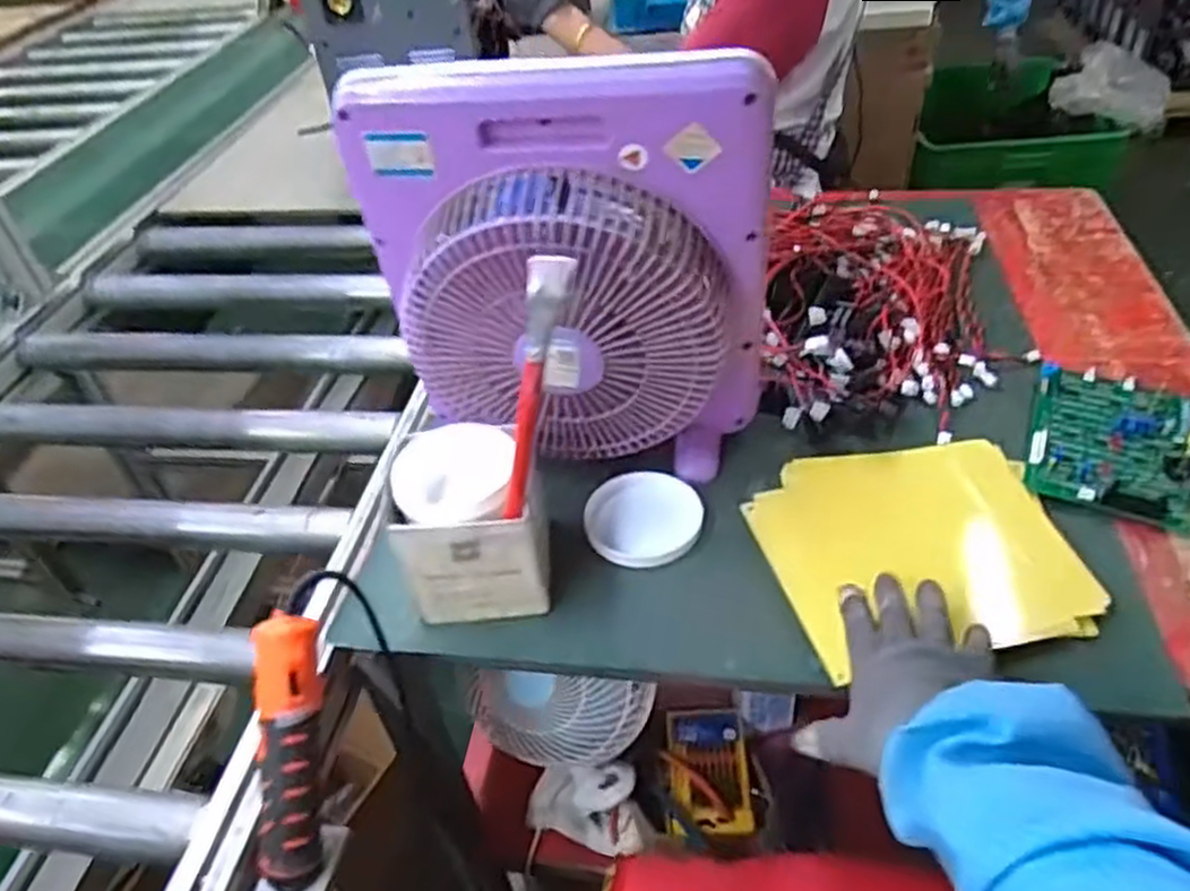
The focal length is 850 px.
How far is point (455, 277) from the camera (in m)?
0.628
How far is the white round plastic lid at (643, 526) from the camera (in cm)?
73.7
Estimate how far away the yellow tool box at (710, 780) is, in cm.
94.9
